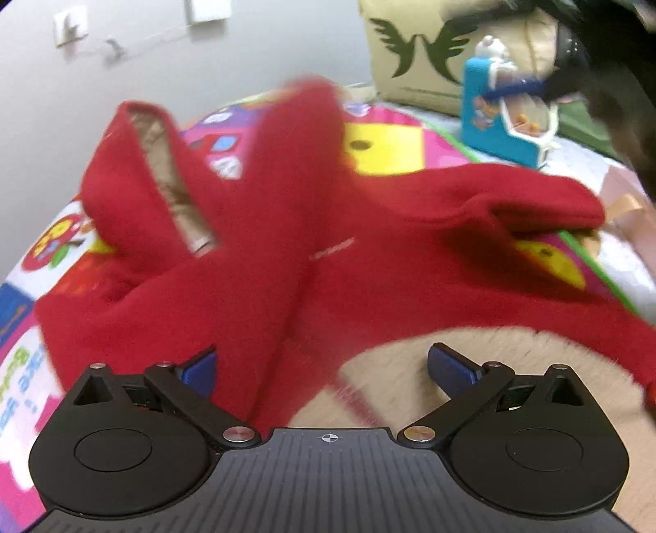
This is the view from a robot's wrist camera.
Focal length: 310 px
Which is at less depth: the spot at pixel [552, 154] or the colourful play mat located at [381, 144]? colourful play mat located at [381, 144]
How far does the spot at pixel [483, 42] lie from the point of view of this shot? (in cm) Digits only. 37.5
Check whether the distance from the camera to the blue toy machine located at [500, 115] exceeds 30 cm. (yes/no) yes
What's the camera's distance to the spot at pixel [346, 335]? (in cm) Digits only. 16.5
